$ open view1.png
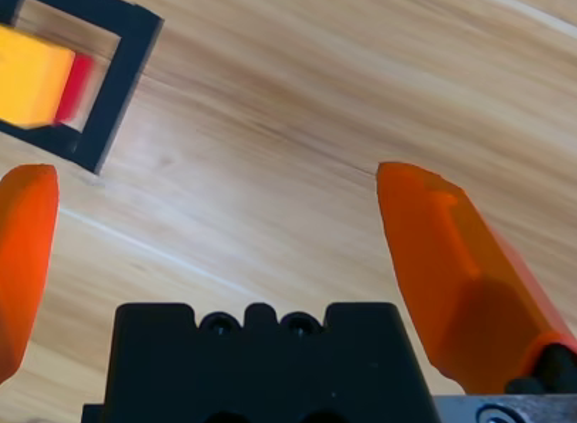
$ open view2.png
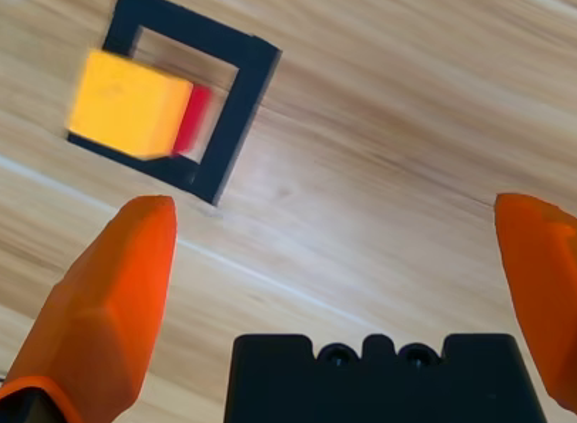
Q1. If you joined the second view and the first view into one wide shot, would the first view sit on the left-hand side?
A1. No.

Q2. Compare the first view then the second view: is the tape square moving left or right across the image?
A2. Right.

